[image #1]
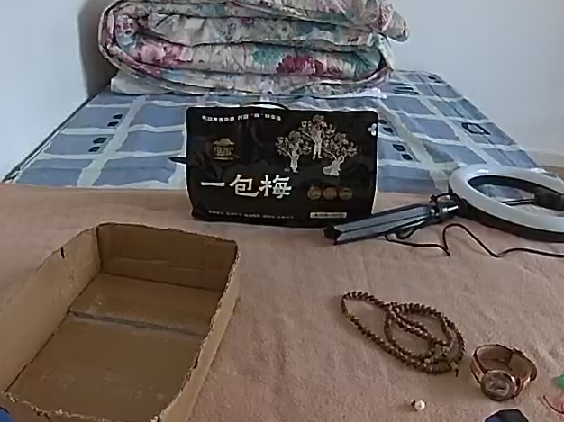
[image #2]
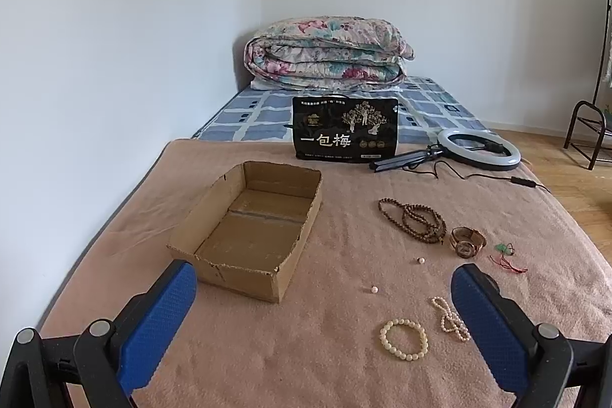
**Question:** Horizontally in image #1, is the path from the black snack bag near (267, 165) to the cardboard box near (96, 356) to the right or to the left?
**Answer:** left

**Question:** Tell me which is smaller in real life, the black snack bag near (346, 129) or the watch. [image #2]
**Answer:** watch

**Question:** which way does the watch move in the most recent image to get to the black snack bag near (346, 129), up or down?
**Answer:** up

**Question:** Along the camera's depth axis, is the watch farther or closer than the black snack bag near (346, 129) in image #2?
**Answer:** closer

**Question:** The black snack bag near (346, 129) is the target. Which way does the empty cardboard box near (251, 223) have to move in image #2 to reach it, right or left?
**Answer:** right

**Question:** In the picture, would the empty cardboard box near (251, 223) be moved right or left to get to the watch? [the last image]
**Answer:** right

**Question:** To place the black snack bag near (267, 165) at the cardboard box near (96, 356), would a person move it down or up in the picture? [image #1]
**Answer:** down

